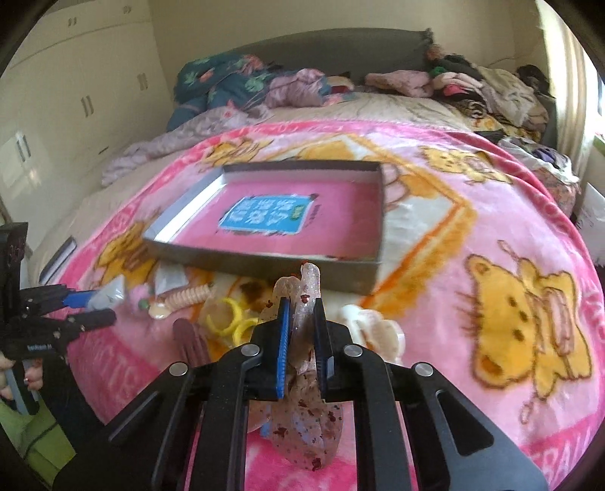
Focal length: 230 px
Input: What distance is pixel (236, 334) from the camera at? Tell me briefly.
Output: The depth of pixel (236, 334) is 7.6 inches.
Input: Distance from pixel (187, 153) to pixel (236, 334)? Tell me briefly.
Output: From pixel (236, 334) to pixel (187, 153) it is 25.4 inches.
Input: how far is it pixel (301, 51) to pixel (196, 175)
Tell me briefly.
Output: Straight-line distance, pixel (301, 51) to pixel (196, 175): 71.3 inches.
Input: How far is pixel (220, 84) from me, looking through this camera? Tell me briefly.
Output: Looking through the camera, pixel (220, 84) is about 42.3 inches away.
